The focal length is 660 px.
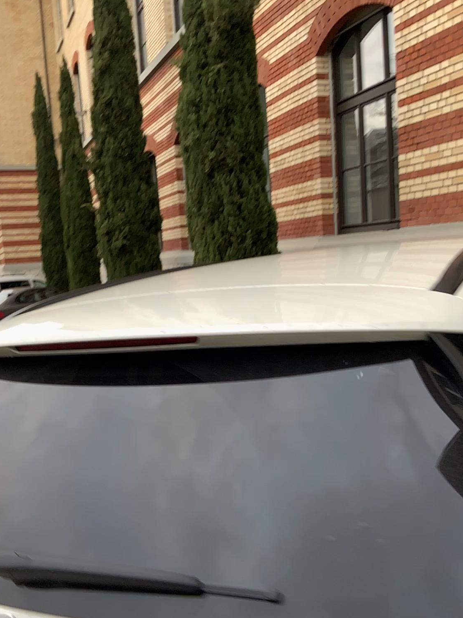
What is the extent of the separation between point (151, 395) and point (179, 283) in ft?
1.46

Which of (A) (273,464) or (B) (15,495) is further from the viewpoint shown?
(B) (15,495)

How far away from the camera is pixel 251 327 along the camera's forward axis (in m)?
0.96

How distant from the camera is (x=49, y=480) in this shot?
97 centimetres

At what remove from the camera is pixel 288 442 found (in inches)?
34.7

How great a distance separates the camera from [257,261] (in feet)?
5.19

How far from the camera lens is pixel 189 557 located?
0.82 metres

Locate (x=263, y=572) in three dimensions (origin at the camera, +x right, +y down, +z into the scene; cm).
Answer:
(4, 31, 78)

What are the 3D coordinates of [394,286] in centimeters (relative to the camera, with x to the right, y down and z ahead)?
(27, -4, 112)

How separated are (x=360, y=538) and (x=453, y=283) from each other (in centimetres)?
54

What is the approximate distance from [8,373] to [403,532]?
0.76m

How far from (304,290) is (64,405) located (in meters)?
0.44

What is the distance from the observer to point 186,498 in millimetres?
872

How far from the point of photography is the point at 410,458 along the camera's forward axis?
2.75ft

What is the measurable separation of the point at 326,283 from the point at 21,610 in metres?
0.69

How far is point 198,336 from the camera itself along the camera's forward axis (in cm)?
97

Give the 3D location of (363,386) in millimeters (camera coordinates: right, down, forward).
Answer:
(181, 107, 918)

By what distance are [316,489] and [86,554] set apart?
1.03 ft

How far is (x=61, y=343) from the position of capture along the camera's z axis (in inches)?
42.6
